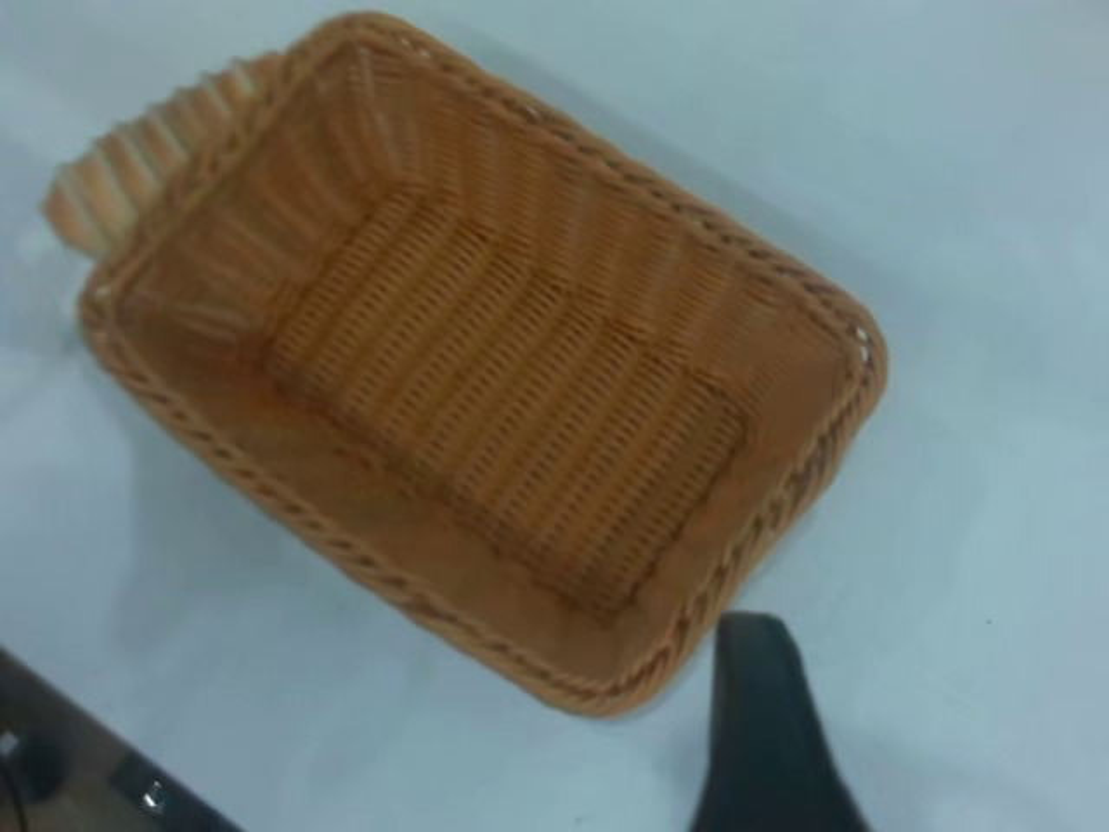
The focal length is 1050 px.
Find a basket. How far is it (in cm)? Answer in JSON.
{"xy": [501, 363], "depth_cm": 50.9}
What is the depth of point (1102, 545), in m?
0.474
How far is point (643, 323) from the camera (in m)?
0.502
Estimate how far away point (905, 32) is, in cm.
55.8
